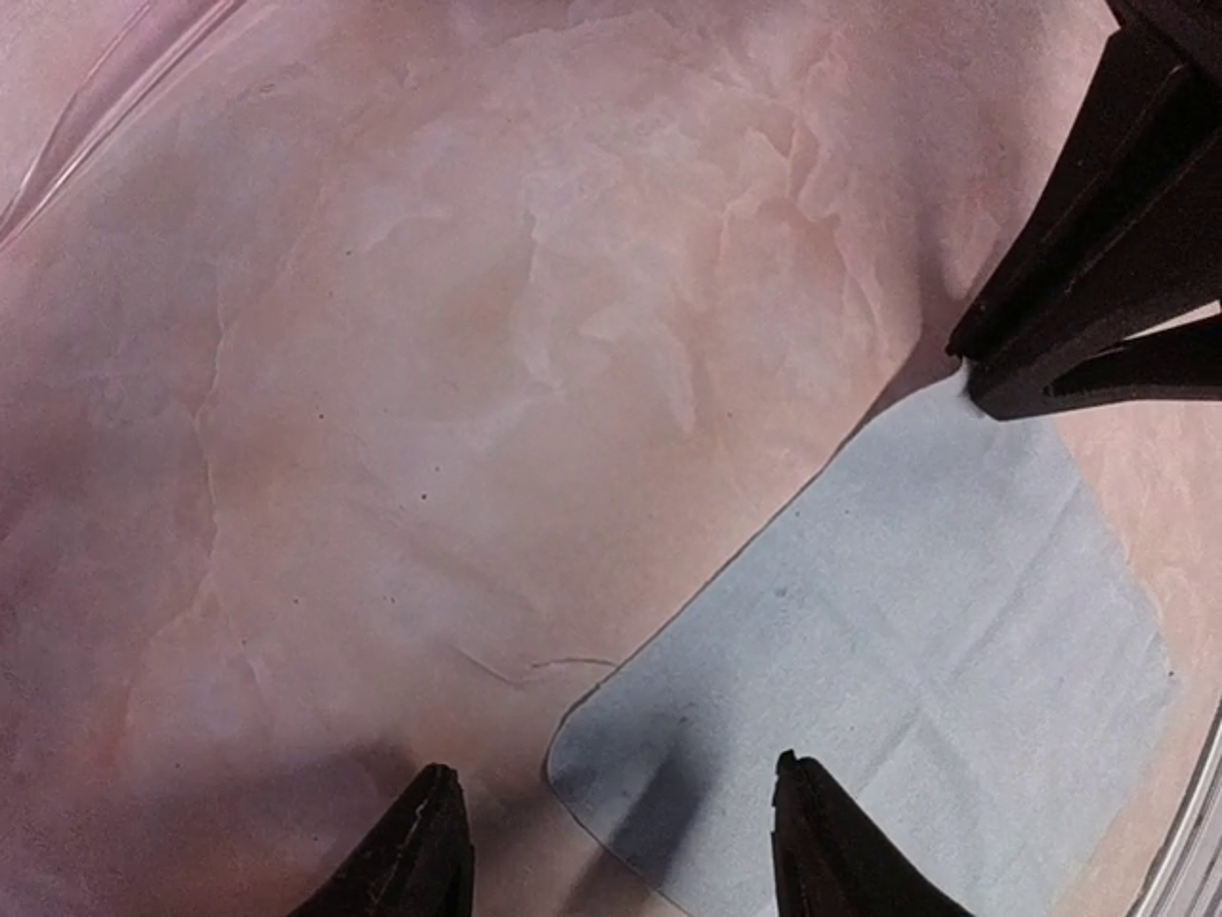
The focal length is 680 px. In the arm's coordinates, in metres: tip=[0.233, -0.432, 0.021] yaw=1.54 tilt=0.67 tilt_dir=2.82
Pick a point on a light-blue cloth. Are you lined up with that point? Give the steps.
Light-blue cloth: pixel (936, 629)
Going straight down, the gripper lands at: (603, 772)
Error right in the picture ≈ 0.070 m
Error up in the picture ≈ 0.020 m
Picture right, in the arm's axes = (cos(yaw), sin(yaw)) = (cos(1.54), sin(1.54)) = (0.031, 1.000)
Picture up, in the arm's axes = (-sin(yaw), cos(yaw)) = (-1.000, 0.031)
Move = error right × picture right + error up × picture up = 0.070 × (0.031, 1.000) + 0.020 × (-1.000, 0.031) = (-0.018, 0.071) m
New position = tip + move = (0.233, -0.432) + (-0.018, 0.071) = (0.215, -0.361) m
Distance to move = √((-0.018)² + 0.071²) = 0.073 m
Lined up (within 0.02 m)? 0.073 ≥ 0.02, so no
